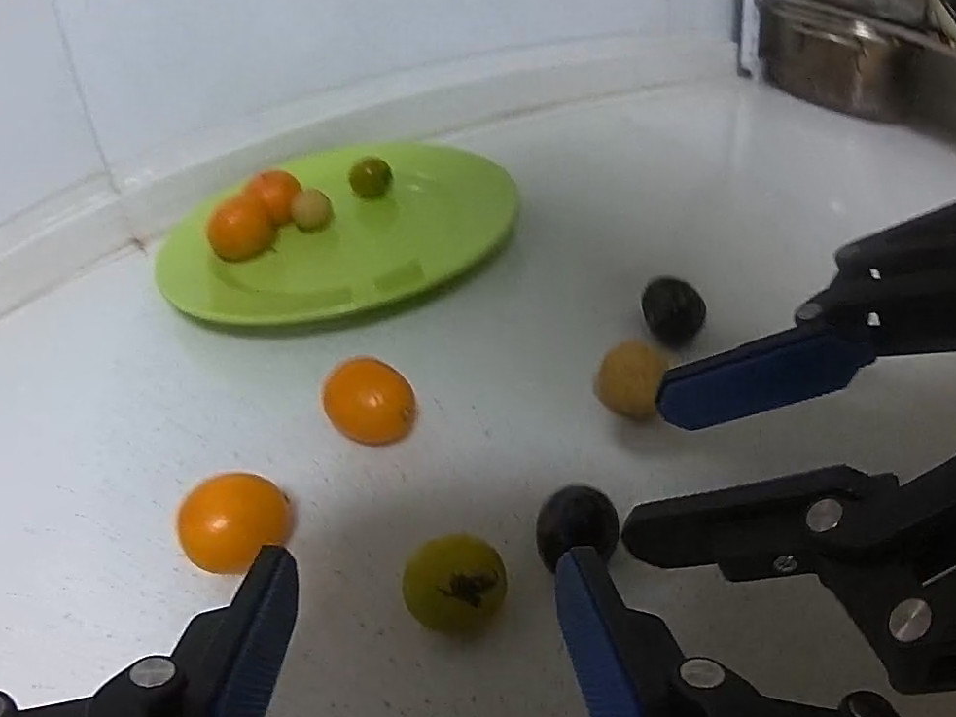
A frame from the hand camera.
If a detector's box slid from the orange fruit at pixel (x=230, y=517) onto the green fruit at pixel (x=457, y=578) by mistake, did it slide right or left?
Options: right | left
right

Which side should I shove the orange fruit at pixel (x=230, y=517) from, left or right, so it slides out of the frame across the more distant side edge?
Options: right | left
left

